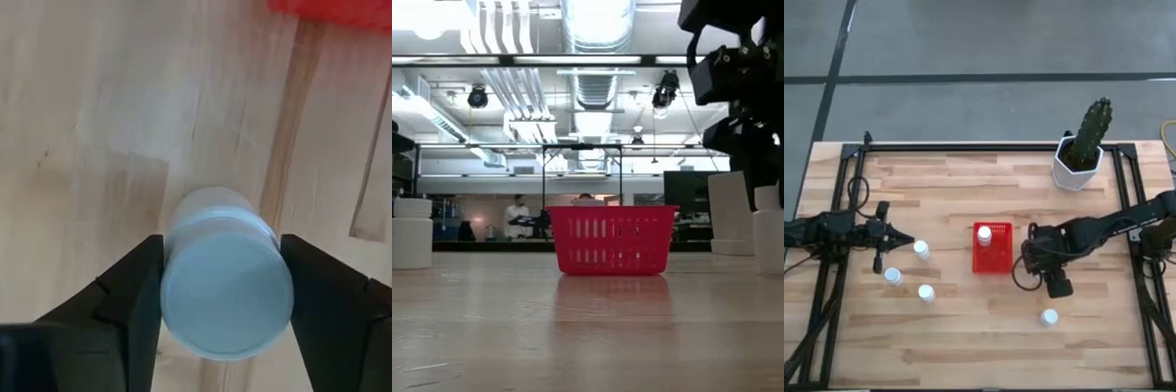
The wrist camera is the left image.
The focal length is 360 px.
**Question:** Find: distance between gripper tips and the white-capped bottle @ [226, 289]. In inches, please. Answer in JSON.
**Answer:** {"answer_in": 0.7}

